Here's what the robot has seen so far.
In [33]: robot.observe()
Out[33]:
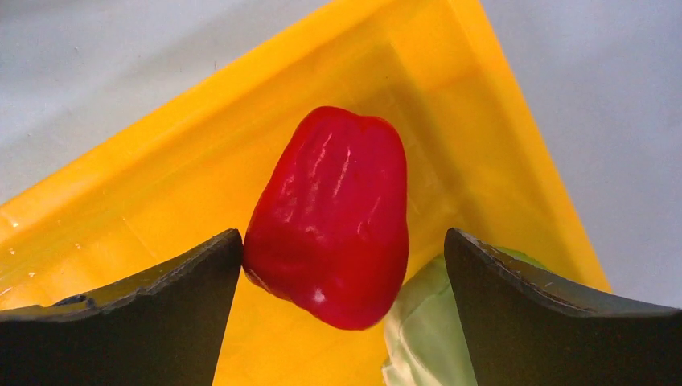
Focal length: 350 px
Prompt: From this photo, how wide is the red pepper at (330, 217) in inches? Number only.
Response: 2.5

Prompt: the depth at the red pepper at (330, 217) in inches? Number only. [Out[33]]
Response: 5.2

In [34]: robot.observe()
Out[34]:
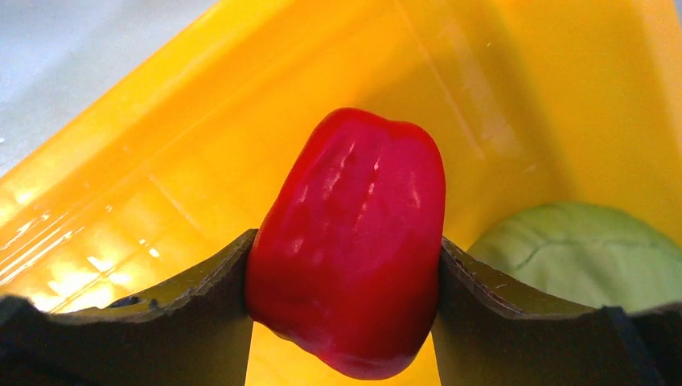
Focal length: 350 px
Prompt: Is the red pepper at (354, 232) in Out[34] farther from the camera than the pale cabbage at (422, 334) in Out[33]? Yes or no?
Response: No.

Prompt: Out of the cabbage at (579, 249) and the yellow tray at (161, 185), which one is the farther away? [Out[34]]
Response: yellow tray

